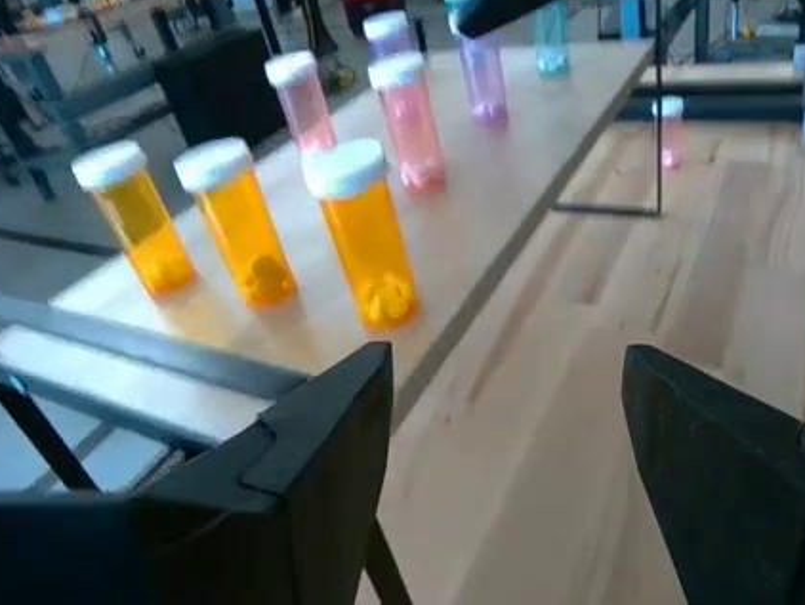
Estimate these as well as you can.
Quick one: in the hand's frame, is the white cap at column 105, row 166 up or down from the tool line, and how far? Report lengths in meters. Roughly is fine.
up by 0.01

Left/right offset of the white cap at column 105, row 166 with respect to the end effector? Report lengths in meters. Roughly is fine.
left by 0.15

How far are the tips of the gripper jaws from the light pink bottle at column 397, row 71? Report lengths in meters. Roughly is fine. Number only.
0.21

How far does the white cap at column 105, row 166 lie from the point of view of this shot? Report lengths in meters. Roughly is fine. Number only.
0.24

